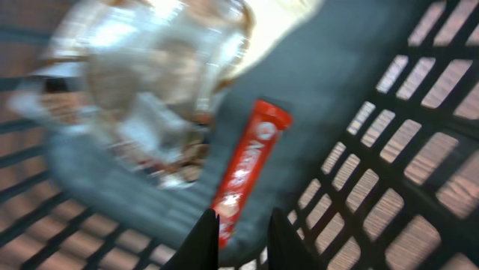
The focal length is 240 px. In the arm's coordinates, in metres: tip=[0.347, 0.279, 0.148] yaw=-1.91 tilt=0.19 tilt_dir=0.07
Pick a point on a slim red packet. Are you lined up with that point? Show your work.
Slim red packet: at (270, 120)
Spot straight below the gripper: (250, 136)
Error right in the picture ≈ 0.017 m
Error up in the picture ≈ 0.015 m
Picture right, in the arm's axes = (cos(yaw), sin(yaw)) = (cos(-1.91), sin(-1.91)) = (-0.333, -0.943)
Picture up, in the arm's axes = (-sin(yaw), cos(yaw)) = (0.943, -0.333)
Move = error right × picture right + error up × picture up = 0.017 × (-0.333, -0.943) + 0.015 × (0.943, -0.333) = (0.008, -0.021) m
New position = tip + move = (0.347, 0.279) + (0.008, -0.021) = (0.355, 0.258) m
Length of the move = √(0.008² + (-0.021)²) = 0.022 m
Lined up (within 0.02 m)? 0.022 ≥ 0.02, so no
